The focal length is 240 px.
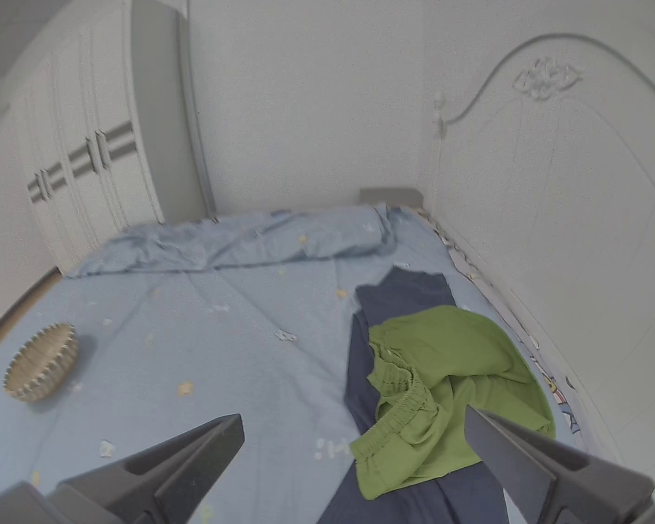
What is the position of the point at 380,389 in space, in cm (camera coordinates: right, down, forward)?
(7.5, 18.2, 30.7)

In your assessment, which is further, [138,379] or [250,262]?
[250,262]

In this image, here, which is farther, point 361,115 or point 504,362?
point 361,115

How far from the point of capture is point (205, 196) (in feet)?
5.825

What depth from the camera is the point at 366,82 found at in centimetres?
137.5

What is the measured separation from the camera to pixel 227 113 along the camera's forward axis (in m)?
1.507

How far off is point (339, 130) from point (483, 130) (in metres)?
1.108

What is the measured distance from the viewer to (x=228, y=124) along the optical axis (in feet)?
5.061

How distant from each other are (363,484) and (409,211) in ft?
3.642

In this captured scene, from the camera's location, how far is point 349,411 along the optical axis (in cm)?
33.4

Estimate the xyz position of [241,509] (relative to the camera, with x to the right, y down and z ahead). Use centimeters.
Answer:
(-12.5, 31.7, 20.6)

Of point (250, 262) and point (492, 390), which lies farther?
point (250, 262)

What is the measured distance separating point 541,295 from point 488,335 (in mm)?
195

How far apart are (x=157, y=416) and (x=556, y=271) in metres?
0.818

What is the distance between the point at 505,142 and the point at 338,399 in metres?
0.727

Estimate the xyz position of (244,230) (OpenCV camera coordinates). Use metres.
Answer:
(-0.317, -0.124, 0.903)

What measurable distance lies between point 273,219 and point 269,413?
750 millimetres

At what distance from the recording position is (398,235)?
916 mm

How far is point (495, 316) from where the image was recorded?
484mm

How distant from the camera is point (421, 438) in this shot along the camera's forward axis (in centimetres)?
22.2

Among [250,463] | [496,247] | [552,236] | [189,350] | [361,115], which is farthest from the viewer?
[361,115]

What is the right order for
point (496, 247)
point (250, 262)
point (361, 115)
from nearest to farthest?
1. point (496, 247)
2. point (250, 262)
3. point (361, 115)

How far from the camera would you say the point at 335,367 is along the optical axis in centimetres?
41.6
